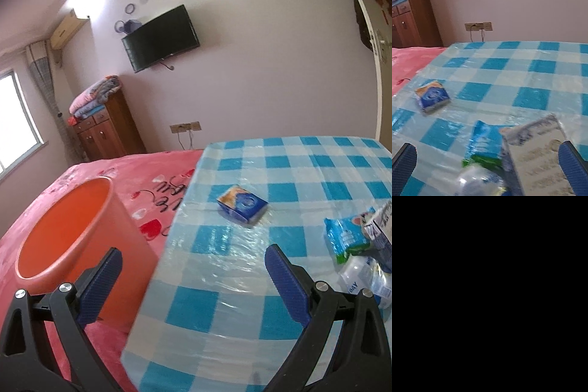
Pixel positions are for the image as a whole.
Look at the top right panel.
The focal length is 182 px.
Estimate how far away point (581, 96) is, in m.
0.283
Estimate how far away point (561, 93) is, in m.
0.298
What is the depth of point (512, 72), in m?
0.384
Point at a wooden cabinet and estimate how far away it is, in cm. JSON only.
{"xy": [408, 20], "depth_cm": 189.6}
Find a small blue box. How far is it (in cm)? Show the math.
Position in the image: (433, 96)
Edge pixels: (417, 103), (445, 89)
Apparent size = sqrt((445 - 417)**2 + (103 - 89)**2) = 31 px
True size ~ 6.1 cm
Distance = focal length * true size / apparent size = 182 * 6.1 / 31 = 35.8 cm
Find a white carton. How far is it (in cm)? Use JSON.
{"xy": [547, 182], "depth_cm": 13.8}
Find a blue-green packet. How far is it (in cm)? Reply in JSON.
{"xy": [485, 144], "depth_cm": 20.7}
